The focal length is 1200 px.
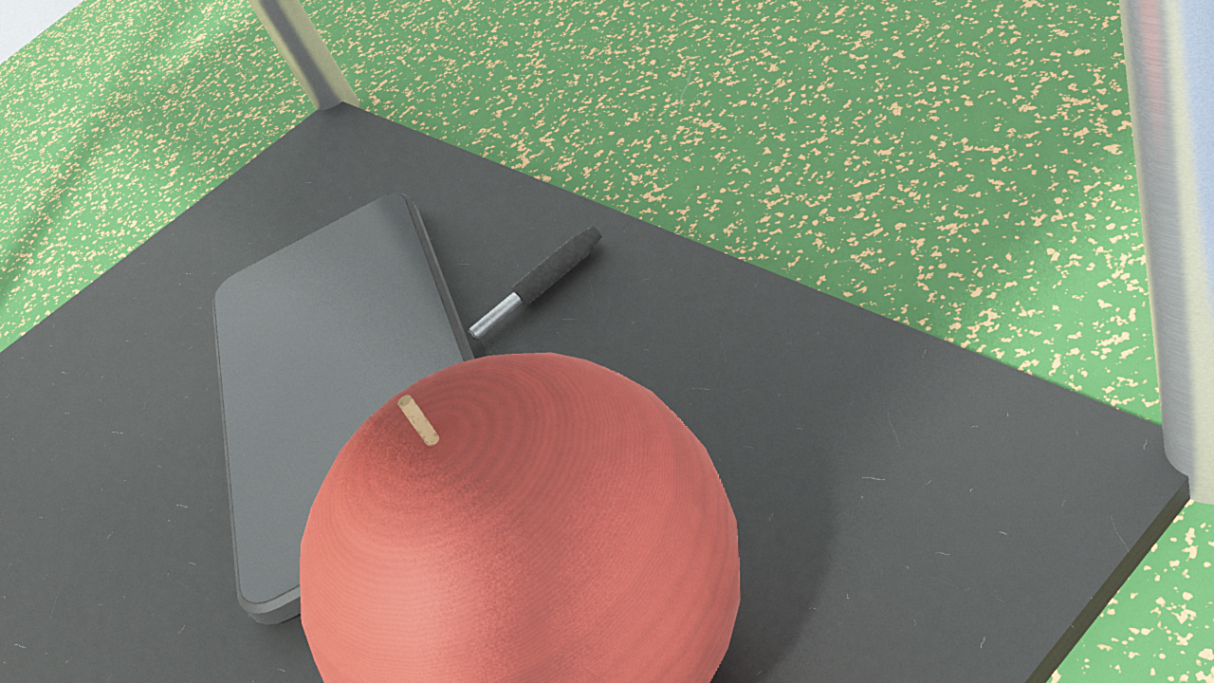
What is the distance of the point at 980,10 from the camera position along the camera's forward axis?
38.4 centimetres

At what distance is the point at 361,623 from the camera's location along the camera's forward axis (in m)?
0.195

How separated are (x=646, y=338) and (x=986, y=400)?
93mm

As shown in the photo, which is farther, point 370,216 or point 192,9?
point 192,9

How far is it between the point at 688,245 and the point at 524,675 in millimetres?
177

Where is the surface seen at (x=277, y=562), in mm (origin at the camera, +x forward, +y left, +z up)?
(299, 82, -55)

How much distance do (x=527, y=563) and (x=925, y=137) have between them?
0.700ft

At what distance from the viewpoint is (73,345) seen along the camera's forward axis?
1.415 feet

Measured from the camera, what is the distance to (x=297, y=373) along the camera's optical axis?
13.91 inches

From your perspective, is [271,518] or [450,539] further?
[271,518]

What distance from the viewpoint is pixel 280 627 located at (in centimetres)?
29.4

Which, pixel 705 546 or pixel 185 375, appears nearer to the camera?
pixel 705 546

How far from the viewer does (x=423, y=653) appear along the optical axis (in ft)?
0.623

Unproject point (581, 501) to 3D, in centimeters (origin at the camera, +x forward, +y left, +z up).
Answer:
(19.3, 0.4, -2.6)

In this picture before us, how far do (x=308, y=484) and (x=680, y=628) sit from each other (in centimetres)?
14.8

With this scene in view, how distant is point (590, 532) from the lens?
0.192m

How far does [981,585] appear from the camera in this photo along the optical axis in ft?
0.764
